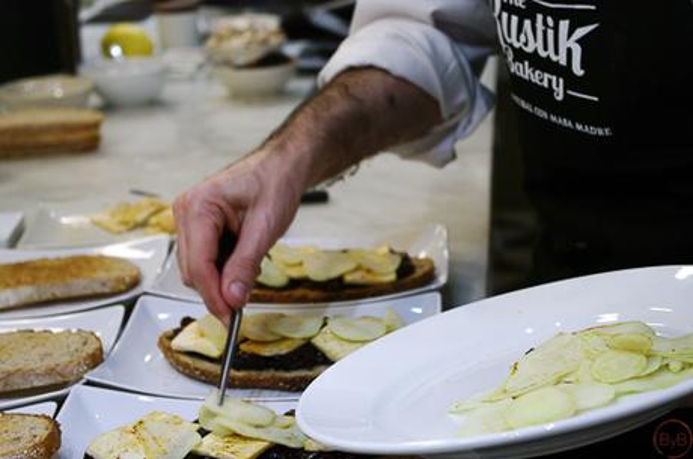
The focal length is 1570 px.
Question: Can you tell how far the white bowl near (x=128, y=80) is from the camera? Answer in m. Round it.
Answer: 2.20 meters

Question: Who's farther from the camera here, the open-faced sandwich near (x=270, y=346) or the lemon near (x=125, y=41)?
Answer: the lemon

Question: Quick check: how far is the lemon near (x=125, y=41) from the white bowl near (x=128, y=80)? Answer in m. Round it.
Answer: 0.25 meters

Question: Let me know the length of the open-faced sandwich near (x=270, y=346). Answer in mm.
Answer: 204 millimeters

